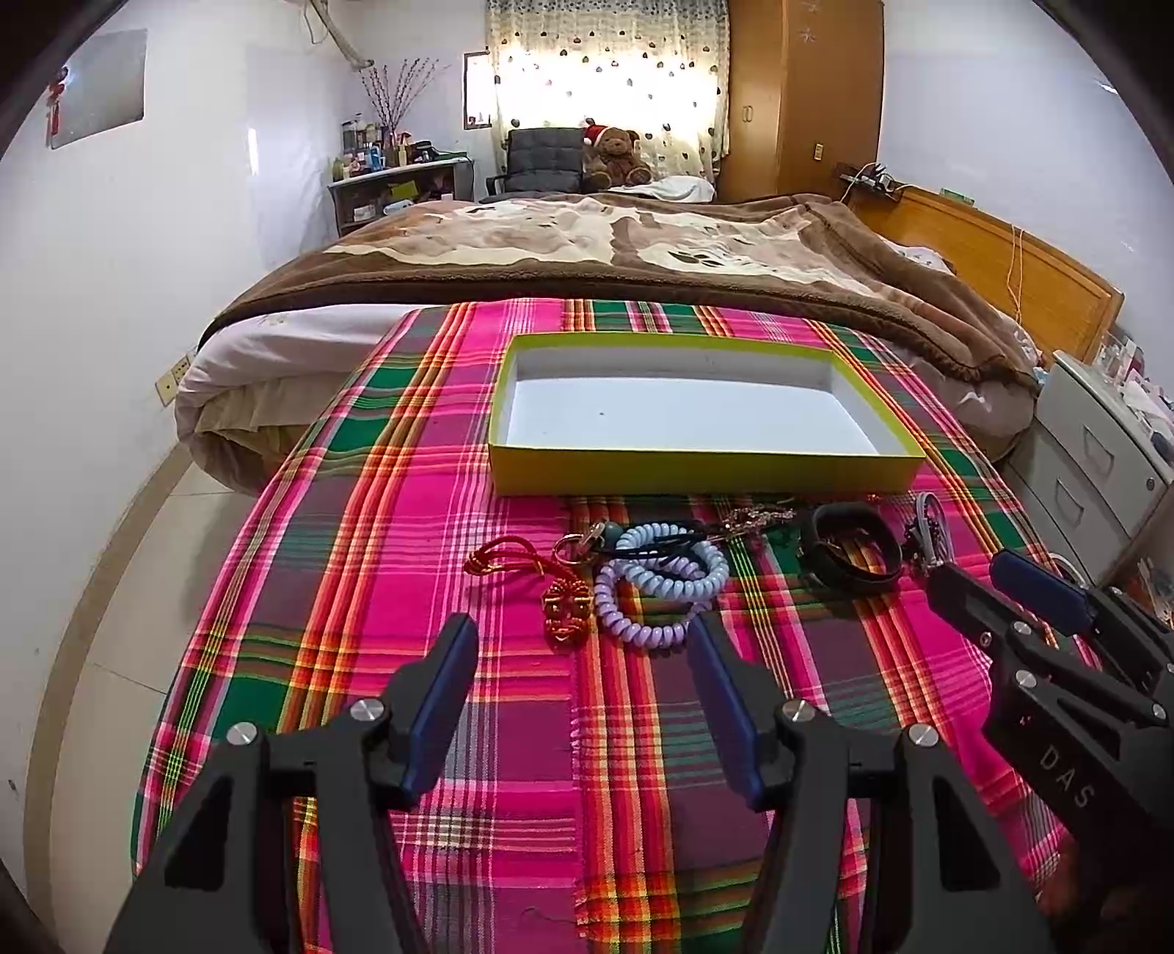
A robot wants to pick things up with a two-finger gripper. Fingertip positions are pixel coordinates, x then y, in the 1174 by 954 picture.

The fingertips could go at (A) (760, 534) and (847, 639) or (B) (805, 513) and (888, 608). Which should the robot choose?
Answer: B

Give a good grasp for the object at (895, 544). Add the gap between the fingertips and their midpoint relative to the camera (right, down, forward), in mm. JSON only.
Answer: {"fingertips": [[783, 562], [905, 550]], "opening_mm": 89, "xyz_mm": [146, 28, 211]}

